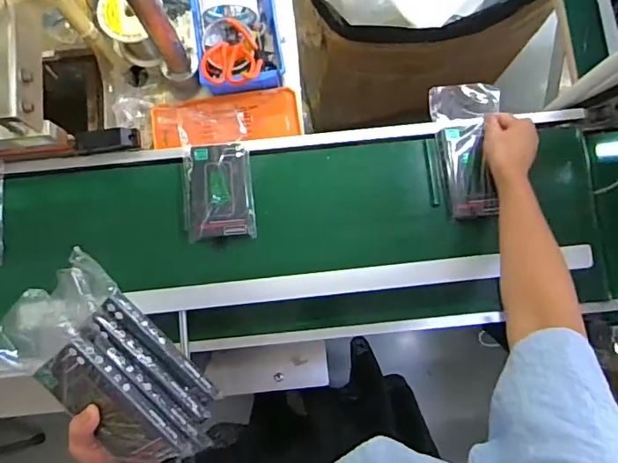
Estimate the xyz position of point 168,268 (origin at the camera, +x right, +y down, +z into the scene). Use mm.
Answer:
(-227, 61, 795)

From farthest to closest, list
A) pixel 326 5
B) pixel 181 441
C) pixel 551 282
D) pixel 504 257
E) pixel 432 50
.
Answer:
pixel 432 50 → pixel 326 5 → pixel 504 257 → pixel 551 282 → pixel 181 441

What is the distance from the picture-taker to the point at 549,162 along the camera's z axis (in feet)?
2.491

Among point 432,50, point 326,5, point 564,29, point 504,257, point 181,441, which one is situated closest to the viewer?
point 181,441

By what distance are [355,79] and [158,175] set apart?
0.656 m

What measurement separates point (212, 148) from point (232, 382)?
14.77 inches

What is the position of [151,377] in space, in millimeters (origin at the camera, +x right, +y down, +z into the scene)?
(-139, 129, 434)

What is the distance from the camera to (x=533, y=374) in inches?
15.69

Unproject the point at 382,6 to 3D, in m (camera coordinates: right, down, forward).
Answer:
(0.158, -0.483, 1.056)

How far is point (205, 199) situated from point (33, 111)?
9.21 inches

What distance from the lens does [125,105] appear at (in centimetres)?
79.8

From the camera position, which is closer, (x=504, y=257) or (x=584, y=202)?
(x=504, y=257)

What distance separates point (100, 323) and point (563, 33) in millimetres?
838

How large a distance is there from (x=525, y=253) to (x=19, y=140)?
2.138 feet

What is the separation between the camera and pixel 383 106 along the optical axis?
1.236 m

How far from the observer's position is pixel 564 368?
391 millimetres

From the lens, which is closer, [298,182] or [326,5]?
[298,182]

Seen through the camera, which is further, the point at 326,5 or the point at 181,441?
the point at 326,5

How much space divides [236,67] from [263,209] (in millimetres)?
226

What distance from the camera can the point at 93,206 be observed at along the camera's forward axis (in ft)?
2.412

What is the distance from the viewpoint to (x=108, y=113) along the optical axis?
0.781m

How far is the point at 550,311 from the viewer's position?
0.470 metres

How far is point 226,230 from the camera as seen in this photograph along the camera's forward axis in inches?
27.15
